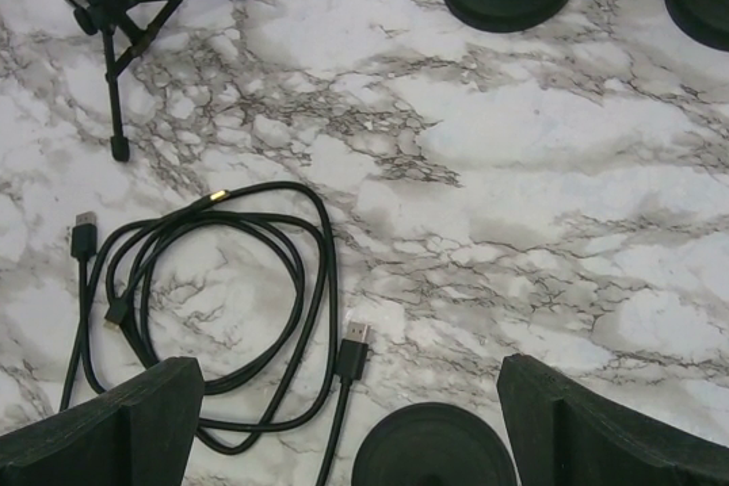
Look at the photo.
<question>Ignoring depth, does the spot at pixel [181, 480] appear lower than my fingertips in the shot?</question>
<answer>Yes.</answer>
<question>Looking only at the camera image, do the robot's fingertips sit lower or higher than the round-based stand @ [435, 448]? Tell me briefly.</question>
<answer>In the camera image, the robot's fingertips appear higher than the round-based stand @ [435, 448].</answer>
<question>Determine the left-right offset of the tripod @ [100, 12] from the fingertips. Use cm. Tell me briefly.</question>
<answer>Should be 20.9 cm left.</answer>
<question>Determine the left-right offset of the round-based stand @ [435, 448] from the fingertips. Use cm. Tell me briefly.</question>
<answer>Should be 4.9 cm right.</answer>
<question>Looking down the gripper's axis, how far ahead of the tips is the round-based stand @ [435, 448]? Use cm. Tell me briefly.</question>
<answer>Looks like 6.9 cm.</answer>
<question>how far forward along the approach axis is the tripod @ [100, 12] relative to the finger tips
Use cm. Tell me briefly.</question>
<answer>37.0 cm or so.</answer>
